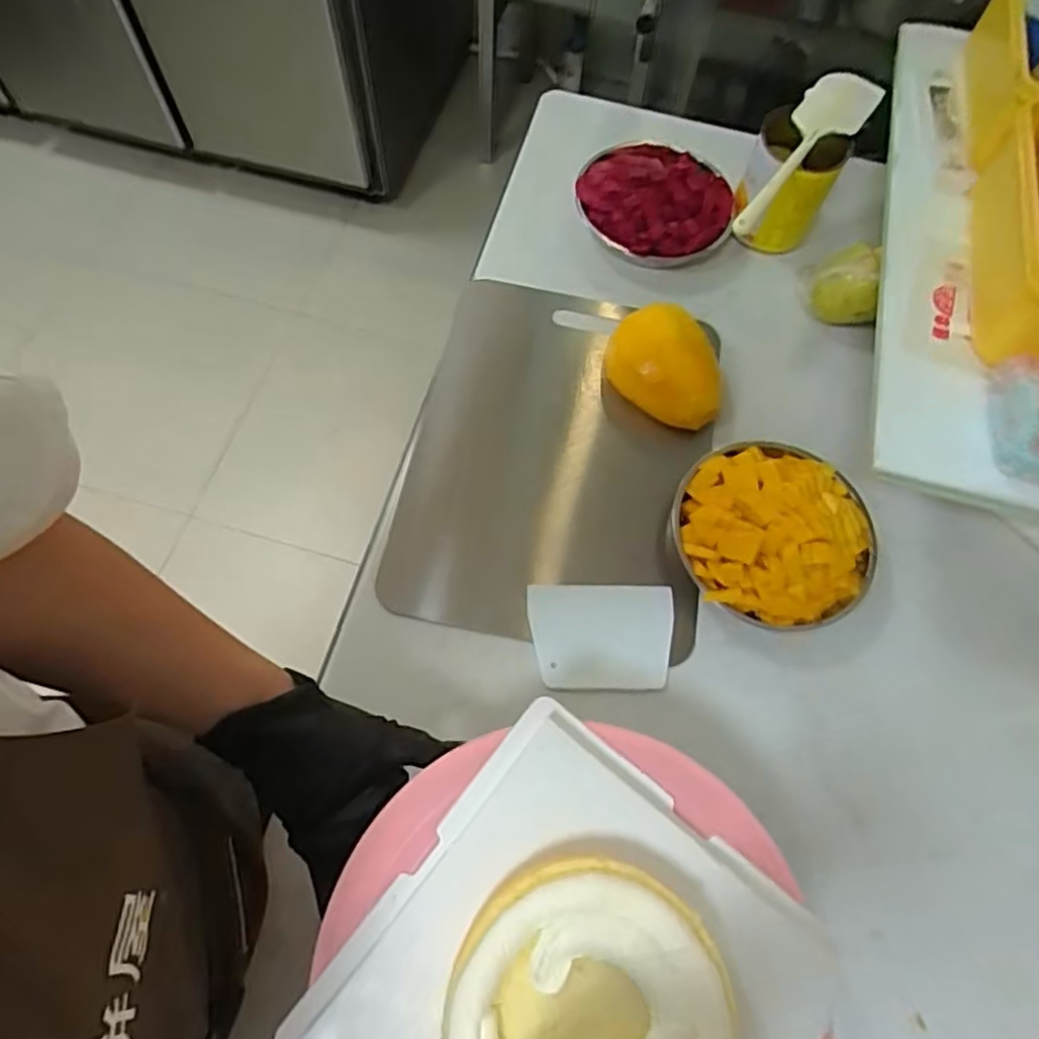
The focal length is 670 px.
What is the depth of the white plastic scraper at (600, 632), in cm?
60.4
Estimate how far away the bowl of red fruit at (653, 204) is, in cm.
78.5
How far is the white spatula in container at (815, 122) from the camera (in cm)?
71.3
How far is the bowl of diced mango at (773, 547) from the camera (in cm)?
62.3
